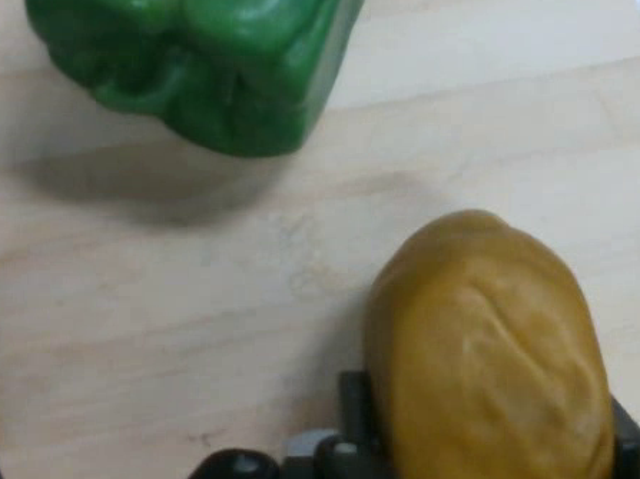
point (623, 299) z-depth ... 23 centimeters
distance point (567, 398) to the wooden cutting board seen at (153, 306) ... 11 centimeters
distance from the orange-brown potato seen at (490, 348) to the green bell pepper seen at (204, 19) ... 8 centimeters
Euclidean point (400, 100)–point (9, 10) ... 10 centimeters
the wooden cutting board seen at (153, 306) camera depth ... 21 centimeters
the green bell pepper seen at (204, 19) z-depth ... 17 centimeters
